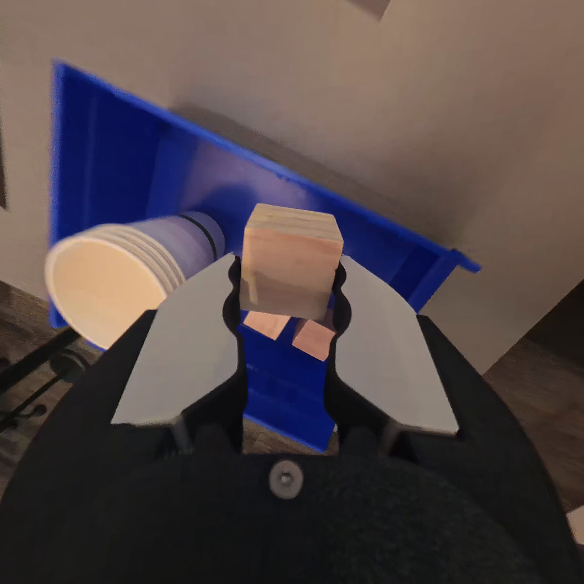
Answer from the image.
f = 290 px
Query: Which of these two is further from the camera: the surface at [213, 213], the cube at [289, 268]?
Result: the surface at [213, 213]
Query: in the picture how much farther away the surface at [480, 349] is than the blue bin at [101, 175]
Result: 9.1 centimeters
Query: Would you say the surface at [467, 546] lies more than 2 centimeters from where the camera is? True or false?
Result: true
Query: What distance separates the surface at [22, 108] from the camera?
Result: 27.6 centimeters
